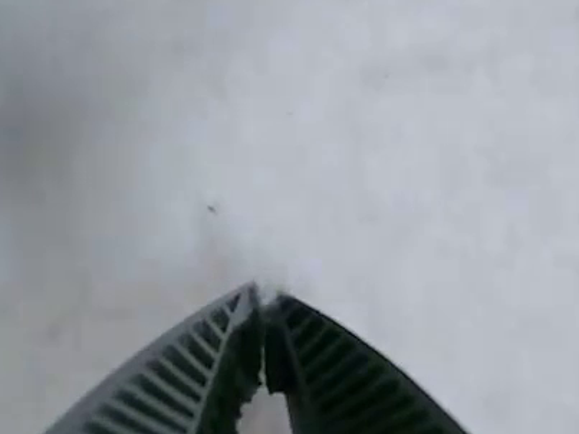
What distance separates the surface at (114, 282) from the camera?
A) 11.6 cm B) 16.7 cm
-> B)
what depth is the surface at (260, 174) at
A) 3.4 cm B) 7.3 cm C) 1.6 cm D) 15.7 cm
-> D)
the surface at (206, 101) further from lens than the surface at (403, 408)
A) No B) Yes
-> B)
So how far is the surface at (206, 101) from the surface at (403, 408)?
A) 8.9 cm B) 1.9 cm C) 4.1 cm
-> A)
